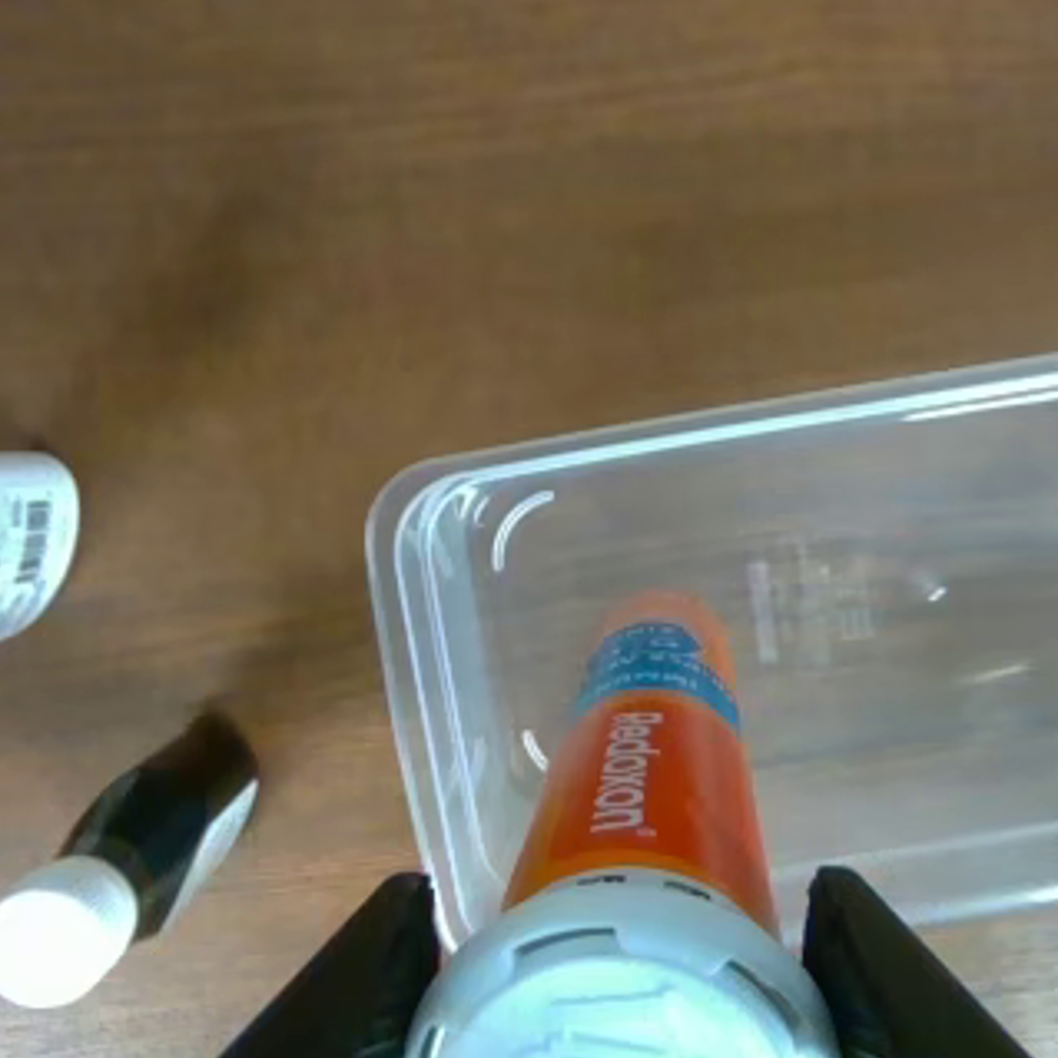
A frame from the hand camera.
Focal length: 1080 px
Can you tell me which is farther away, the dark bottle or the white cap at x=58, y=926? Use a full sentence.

Of the dark bottle and the white cap at x=58, y=926, the camera is farther from the dark bottle.

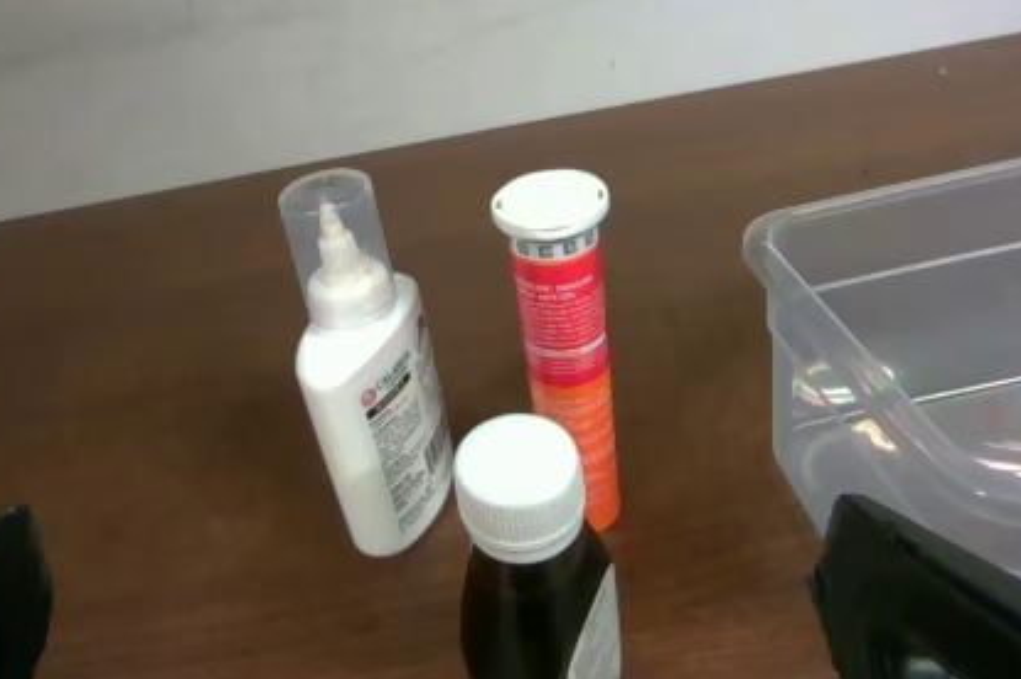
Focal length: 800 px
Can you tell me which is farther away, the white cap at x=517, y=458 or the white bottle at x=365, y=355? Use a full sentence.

Of the white cap at x=517, y=458 and the white bottle at x=365, y=355, the camera is farther from the white bottle.

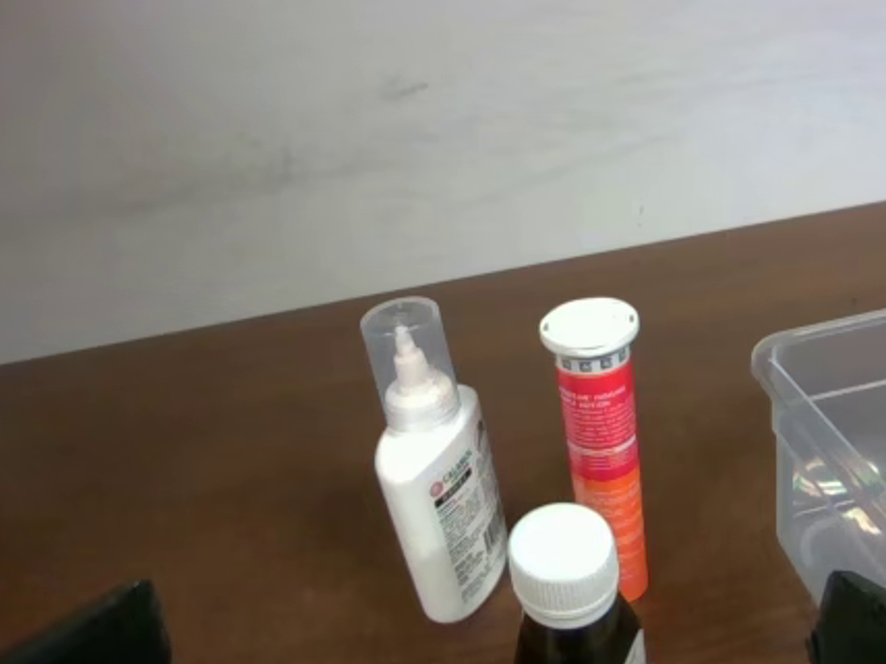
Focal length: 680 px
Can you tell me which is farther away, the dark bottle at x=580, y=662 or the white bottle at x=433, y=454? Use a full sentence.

Of the dark bottle at x=580, y=662 and the white bottle at x=433, y=454, the camera is farther from the white bottle.

